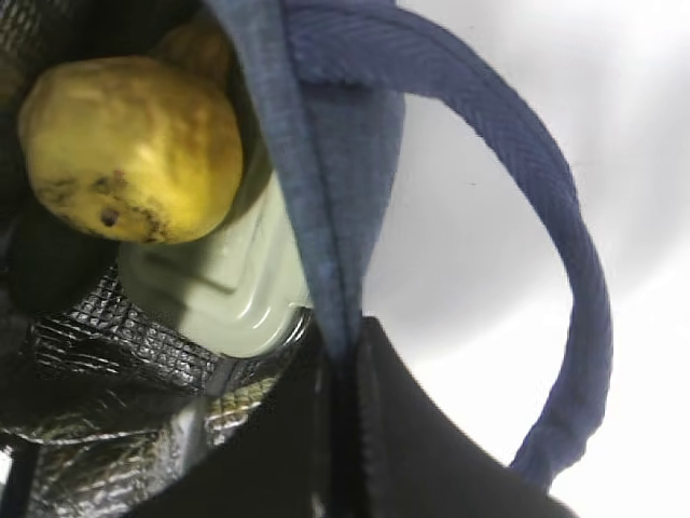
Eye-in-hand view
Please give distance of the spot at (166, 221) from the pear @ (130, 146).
My estimate is 2.8 centimeters.
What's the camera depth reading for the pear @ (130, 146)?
Close to 17.2 centimeters.
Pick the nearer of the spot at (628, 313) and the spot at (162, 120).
The spot at (162, 120) is nearer.
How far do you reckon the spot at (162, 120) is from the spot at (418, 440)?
Best guess: 14.3 centimeters.
